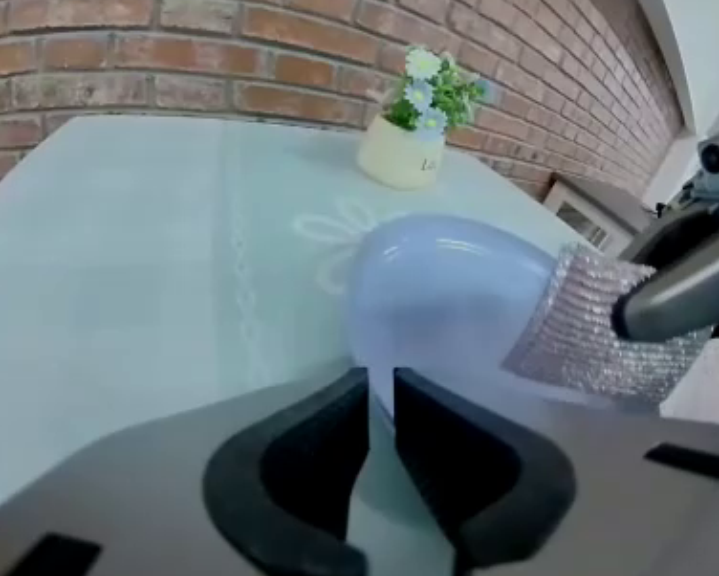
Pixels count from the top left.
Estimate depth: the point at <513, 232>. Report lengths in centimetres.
35.3 cm

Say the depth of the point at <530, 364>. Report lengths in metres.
0.132 m

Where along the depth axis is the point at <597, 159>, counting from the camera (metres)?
0.934 m

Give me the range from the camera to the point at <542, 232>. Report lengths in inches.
15.1 in

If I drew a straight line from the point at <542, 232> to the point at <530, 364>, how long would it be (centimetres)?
33.8 cm

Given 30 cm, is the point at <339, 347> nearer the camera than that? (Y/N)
Y

